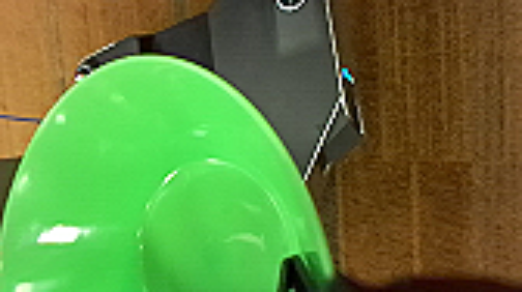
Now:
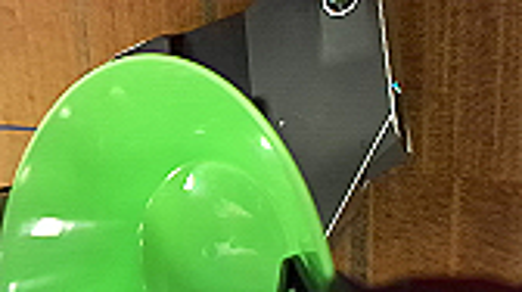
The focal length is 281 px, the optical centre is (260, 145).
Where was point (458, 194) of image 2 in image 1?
[415, 176]
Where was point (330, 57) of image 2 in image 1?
[286, 49]
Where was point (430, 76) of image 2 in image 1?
[384, 68]
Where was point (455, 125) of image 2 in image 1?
[408, 113]
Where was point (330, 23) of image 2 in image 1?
[283, 17]
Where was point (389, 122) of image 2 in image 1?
[339, 104]
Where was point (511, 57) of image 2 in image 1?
[452, 48]
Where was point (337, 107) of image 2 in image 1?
[293, 94]
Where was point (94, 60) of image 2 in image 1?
[69, 65]
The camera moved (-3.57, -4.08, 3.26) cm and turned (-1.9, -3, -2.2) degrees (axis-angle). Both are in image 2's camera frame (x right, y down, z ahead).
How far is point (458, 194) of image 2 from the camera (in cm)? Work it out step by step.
Match in image 1: (415, 176)
Lens distortion: small
With the camera's turn undone = (415, 176) rotated by (1.9, 3, 2.2) degrees = (433, 174)
Shift in x = 433 - 458 = -25 px
Pixels from centre = 433 - 260 = 173 px
Depth = (focal length × move right - pixels from centre × move ahead) / shift = (281 × (-3.57) - 173 × 3.26) / (-25) = (-1003.17 - 563.98) / (-25) = -1567.15 / (-25) = 62.7 cm
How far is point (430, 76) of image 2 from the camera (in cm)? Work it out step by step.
Match in image 1: (384, 68)
Lens distortion: small
With the camera's turn undone = (384, 68) rotated by (1.9, 3, 2.2) degrees = (406, 61)
Shift in x = 406 - 430 = -24 px
Pixels from centre = 406 - 260 = 146 px
Depth = (focal length × move right - pixels from centre × move ahead) / shift = (281 × (-3.57) - 146 × 3.26) / (-24) = (-1003.17 - 475.96) / (-24) = -1479.13 / (-24) = 61.6 cm
